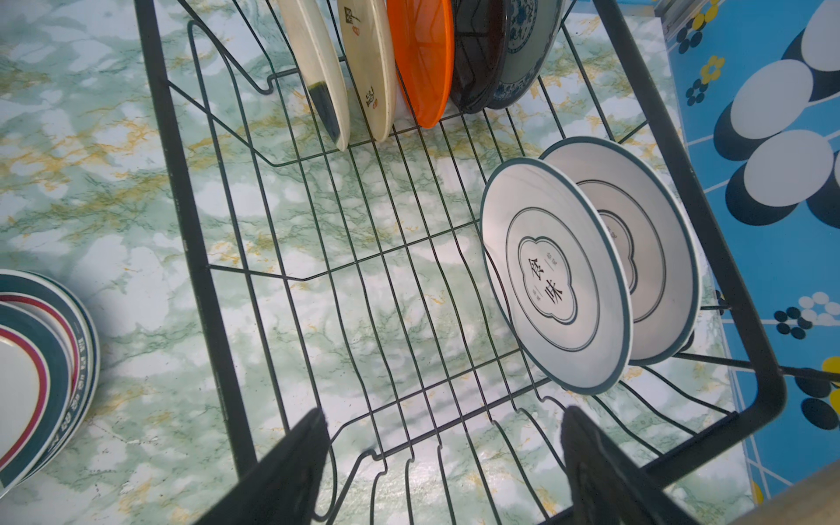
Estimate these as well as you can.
Is the frontmost large plate at [552, 265] lost if only the right half of the frame is kept?
no
If the frontmost large plate at [552, 265] were slid straight up to the top edge of the photo, would it still be in the right half?
yes
